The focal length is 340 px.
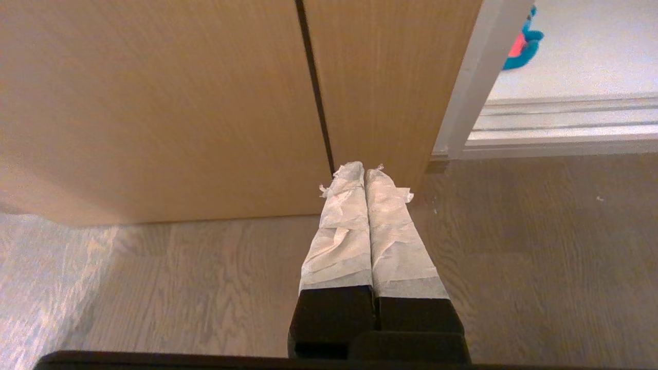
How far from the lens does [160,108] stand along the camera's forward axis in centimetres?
40.1

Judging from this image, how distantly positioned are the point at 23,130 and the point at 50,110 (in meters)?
0.076

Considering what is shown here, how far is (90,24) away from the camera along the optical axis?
0.296 meters

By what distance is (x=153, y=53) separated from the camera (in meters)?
0.327

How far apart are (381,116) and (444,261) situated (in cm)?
39.1

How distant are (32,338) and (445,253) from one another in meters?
0.886

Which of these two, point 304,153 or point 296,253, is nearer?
point 304,153

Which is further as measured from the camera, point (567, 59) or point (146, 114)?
point (567, 59)

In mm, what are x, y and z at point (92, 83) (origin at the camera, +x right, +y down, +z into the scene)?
(-259, -117, 361)

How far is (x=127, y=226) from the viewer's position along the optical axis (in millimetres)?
783

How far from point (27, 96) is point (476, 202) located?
2.515ft

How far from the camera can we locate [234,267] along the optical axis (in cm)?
72.0

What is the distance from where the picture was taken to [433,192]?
748mm

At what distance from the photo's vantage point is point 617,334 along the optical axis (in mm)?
604

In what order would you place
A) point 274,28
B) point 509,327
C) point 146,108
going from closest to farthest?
1. point 274,28
2. point 146,108
3. point 509,327

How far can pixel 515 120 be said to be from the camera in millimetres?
728

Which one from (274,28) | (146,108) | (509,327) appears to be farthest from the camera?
(509,327)

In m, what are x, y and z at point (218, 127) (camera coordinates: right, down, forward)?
(-0.145, -0.083, 0.438)

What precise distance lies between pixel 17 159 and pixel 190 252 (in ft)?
1.131

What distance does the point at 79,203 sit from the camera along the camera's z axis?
0.653 meters

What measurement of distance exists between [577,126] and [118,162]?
0.885 m

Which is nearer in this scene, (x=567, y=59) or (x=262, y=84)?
(x=262, y=84)

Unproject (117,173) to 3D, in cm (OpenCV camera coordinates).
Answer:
(-34.8, -2.8, 54.4)
